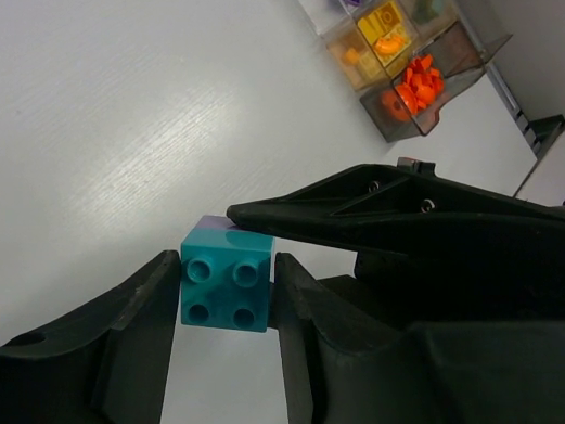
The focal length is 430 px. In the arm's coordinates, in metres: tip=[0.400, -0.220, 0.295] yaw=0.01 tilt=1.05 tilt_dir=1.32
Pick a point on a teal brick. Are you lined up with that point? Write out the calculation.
Teal brick: pixel (226, 290)
Spot straight below the gripper: (225, 260)
Gap right in the image ≈ 0.000 m
Gap up in the image ≈ -0.010 m
Image right, in the arm's axes = (cos(yaw), sin(yaw)) = (cos(0.01), sin(0.01)) = (1.000, 0.010)
Image up, in the arm's axes = (-sin(yaw), cos(yaw)) = (-0.010, 1.000)
Move = gap right * image right + gap up * image up = 0.000 * (1.000, 0.010) + (-0.010) * (-0.010, 1.000) = (0.000, -0.010) m
New position = tip + move = (0.400, -0.220) + (0.000, -0.010) = (0.400, -0.230) m
Length of the move = sqrt(0.000^2 + (-0.010)^2) = 0.010 m
Lined up (within 0.02 m)? 0.010 < 0.02, so yes
